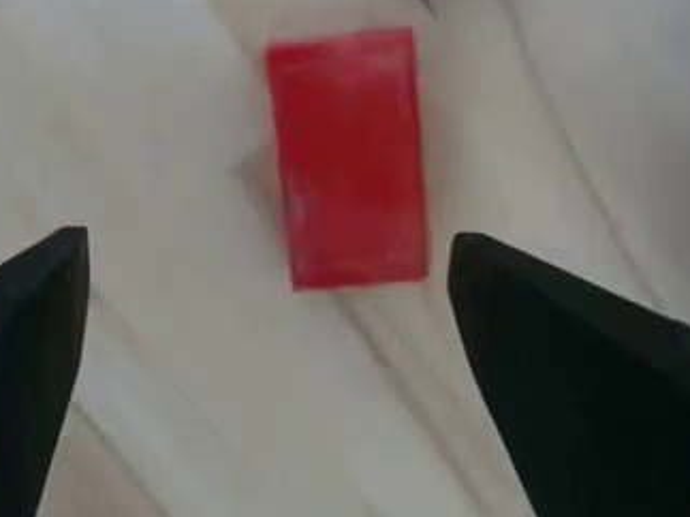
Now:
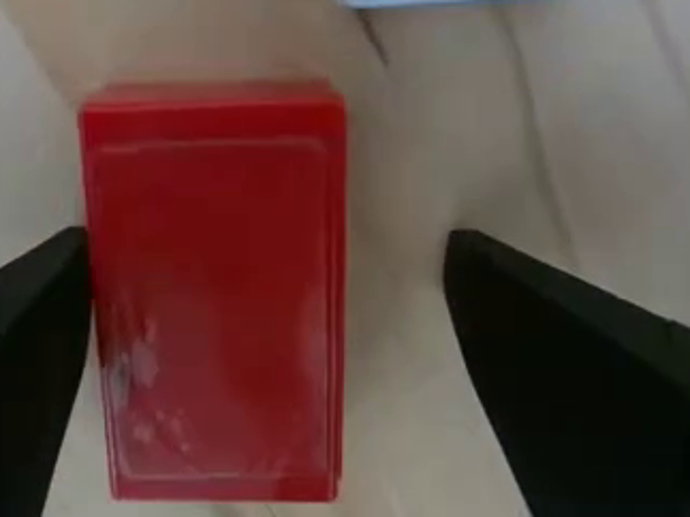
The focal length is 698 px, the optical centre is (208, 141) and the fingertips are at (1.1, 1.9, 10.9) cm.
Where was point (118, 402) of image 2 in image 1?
[297, 224]
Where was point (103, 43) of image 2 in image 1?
[263, 21]
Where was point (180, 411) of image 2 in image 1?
[332, 227]
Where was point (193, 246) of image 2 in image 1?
[328, 126]
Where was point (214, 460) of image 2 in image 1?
[354, 257]
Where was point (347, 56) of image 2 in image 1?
[411, 17]
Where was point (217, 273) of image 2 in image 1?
[343, 141]
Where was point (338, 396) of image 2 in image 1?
[423, 213]
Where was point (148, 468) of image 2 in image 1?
[314, 266]
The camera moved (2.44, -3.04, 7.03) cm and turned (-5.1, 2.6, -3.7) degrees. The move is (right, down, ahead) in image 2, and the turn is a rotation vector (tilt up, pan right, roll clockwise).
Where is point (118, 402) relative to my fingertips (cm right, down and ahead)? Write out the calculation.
Match in image 1: (297, 224)
Lens distortion: small
With the camera's turn undone = (297, 224) rotated by (5.1, -2.6, 3.7) degrees = (261, 166)
Shift in y = 166 − 402 = -236 px
Pixels from centre = 166 − 141 = 25 px
Depth = (focal length × move down − pixels from centre × move ahead) ÷ shift = (698 × (-3.04) − 25 × 7.03) ÷ (-236) = (-2121.92 − 175.75) ÷ (-236) = -2297.67 ÷ (-236) = 9.7 cm
Right of the camera = (x − centre x) × depth ÷ focal length = (118 − 208) × 9.7 ÷ 698 = -1.3 cm
Down from the camera = (y − centre y) × depth ÷ focal length = (402 − 141) × 9.7 ÷ 698 = 3.6 cm
From the fingertips = (right, down, depth) − fingertips = (-1.3, 3.6, 9.7) − (1.1, 1.9, 10.9) = (-2.4, 1.7, -1.2) cm
Between the fingers? maybe
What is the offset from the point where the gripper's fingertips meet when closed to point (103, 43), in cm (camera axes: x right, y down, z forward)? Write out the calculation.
Match in image 1: (263, 21)
Lens distortion: small
With the camera's turn undone = (263, 21) rotated by (5.1, -2.6, 3.7) degrees = (242, -41)
Shift in x = 242 − 103 = 139 px
Pixels from centre = 242 − 208 = 34 px
Depth = (focal length × move right − pixels from centre × move ahead) ÷ shift = (698 × 2.44 − 34 × 7.03) ÷ 139 = (1703.12 − 239.02) ÷ 139 = 1464.1 ÷ 139 = 10.5 cm
Right of the camera = (x − centre x) × depth ÷ focal length = (103 − 208) × 10.5 ÷ 698 = -1.6 cm
Down from the camera = (y − centre y) × depth ÷ focal length = (43 − 141) × 10.5 ÷ 698 = -1.5 cm
From the fingertips = (right, down, depth) − fingertips = (-1.6, -1.5, 10.5) − (1.1, 1.9, 10.9) = (-2.7, -3.4, -0.4) cm
Between the fingers? no
